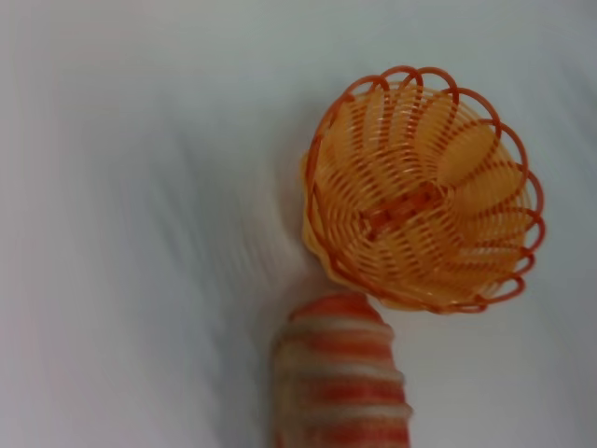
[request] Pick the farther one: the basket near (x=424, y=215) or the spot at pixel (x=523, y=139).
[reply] The spot at pixel (x=523, y=139).
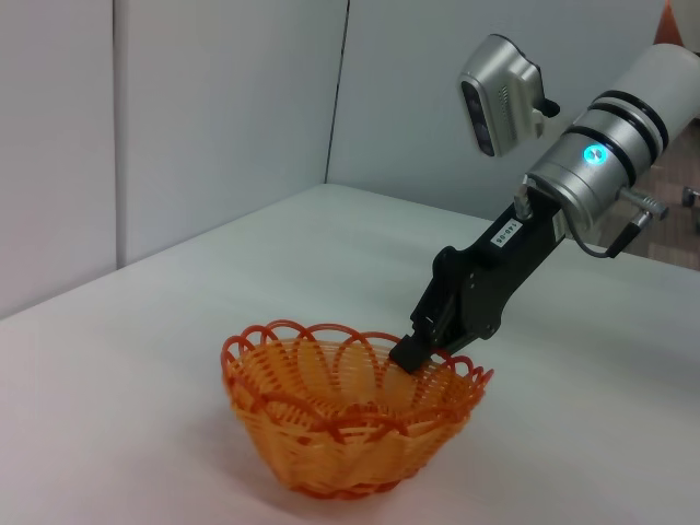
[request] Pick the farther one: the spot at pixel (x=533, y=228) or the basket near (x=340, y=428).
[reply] The spot at pixel (x=533, y=228).
